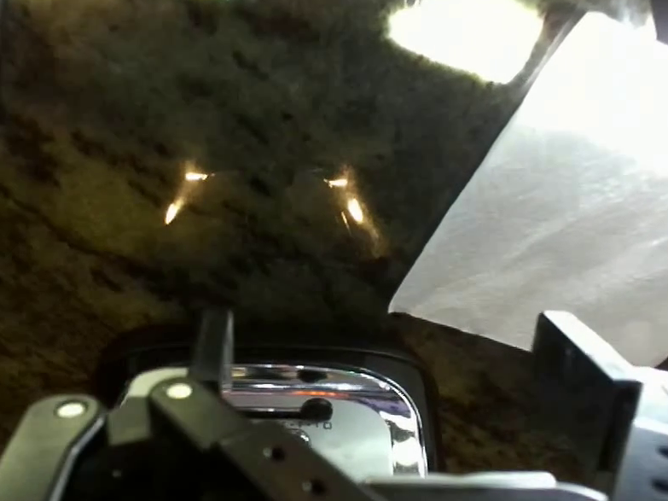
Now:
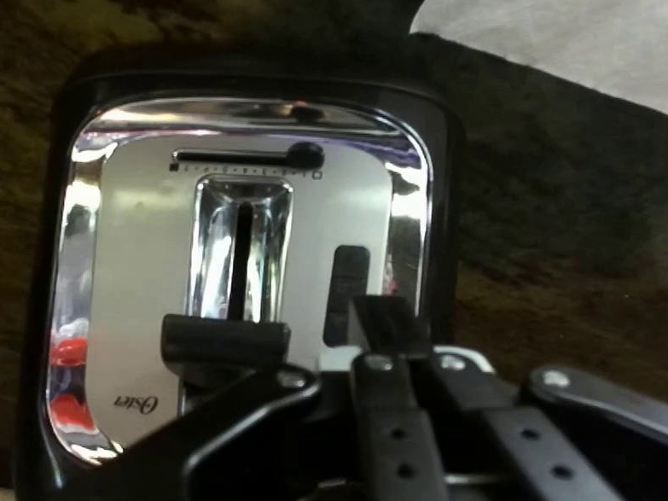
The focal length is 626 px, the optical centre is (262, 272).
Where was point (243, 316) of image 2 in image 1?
out of view
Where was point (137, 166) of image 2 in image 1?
hidden
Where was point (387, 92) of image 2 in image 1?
[373, 356]
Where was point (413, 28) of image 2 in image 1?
[390, 310]
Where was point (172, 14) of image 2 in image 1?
[199, 300]
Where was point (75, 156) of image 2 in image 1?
hidden
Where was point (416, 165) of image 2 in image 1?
[406, 414]
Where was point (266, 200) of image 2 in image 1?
hidden
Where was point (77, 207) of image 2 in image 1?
hidden
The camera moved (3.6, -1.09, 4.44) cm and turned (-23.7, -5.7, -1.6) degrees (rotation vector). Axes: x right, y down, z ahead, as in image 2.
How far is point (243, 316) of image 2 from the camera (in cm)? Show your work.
Match in image 1: out of view, so can't triangulate
Estimated depth ~ 21.4 cm
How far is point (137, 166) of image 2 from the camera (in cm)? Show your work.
Match in image 1: hidden, so can't triangulate
Estimated depth ~ 23.4 cm
